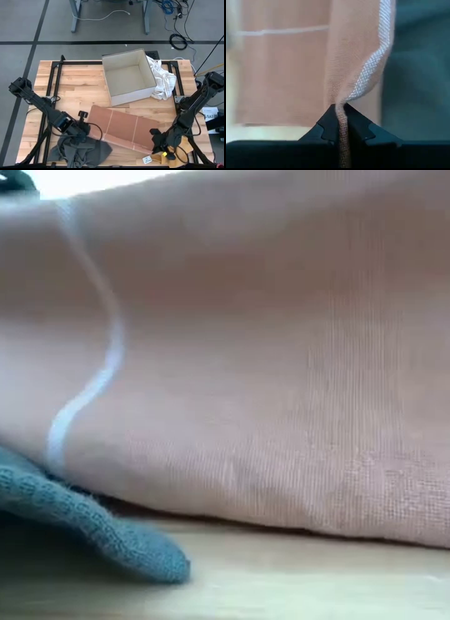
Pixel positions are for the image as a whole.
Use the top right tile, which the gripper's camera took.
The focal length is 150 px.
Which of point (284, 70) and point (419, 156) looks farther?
point (284, 70)

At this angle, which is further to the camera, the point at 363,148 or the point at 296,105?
the point at 296,105

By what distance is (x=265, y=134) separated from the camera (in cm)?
21.7

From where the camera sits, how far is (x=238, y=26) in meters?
0.235

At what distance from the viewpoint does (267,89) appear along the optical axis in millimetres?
222

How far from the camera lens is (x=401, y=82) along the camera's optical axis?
0.194m

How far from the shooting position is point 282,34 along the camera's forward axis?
22.7 cm

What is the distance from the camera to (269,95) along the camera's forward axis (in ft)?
0.726

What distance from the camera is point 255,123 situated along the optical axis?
0.722 feet

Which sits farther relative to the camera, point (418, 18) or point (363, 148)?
point (418, 18)

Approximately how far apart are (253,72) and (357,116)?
20.5cm

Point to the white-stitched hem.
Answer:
(368, 74)

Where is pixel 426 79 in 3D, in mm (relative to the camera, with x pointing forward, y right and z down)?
(188, 104, -6)

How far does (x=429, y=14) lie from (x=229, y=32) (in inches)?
11.59

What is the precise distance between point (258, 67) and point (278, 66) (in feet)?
0.115

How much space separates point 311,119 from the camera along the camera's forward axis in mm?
213

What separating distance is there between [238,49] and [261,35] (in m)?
0.047

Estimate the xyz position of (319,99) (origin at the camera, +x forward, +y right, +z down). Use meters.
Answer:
(0.214, -0.027, 0.022)
